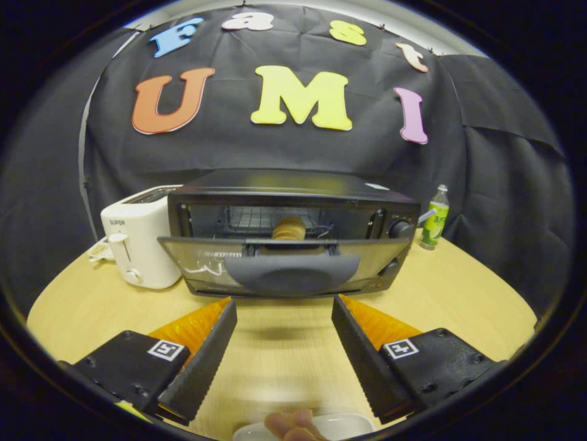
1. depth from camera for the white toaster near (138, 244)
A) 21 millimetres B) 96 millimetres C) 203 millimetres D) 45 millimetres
C)
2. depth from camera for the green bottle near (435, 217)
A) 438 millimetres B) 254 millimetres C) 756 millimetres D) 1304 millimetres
A)
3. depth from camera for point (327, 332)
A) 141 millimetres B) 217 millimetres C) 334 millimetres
B)
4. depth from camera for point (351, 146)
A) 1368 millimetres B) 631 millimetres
B)
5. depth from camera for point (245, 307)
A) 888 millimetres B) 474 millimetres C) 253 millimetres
C)
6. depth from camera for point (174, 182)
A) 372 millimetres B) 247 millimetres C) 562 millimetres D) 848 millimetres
C)
